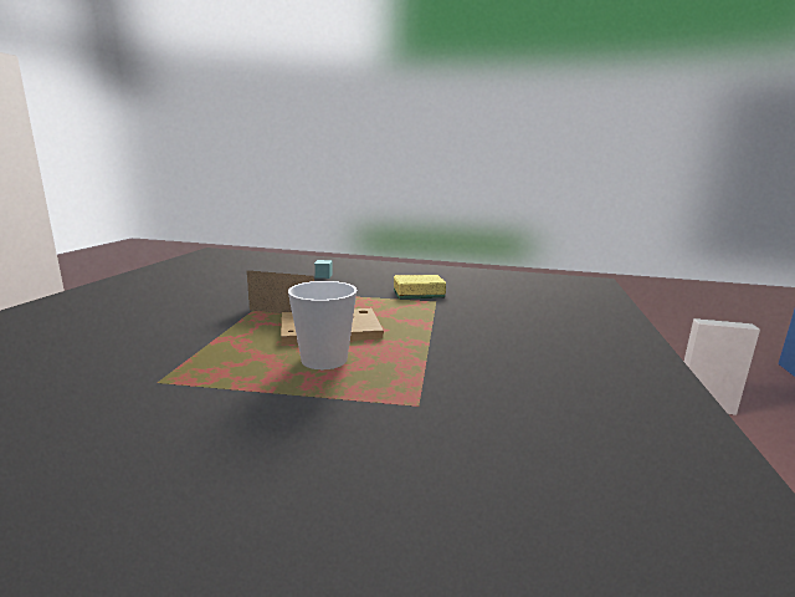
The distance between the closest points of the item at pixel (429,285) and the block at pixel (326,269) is 154 mm.
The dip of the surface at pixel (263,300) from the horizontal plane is 90°.
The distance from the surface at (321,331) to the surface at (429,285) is 341 mm.
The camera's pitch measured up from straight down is 73°.
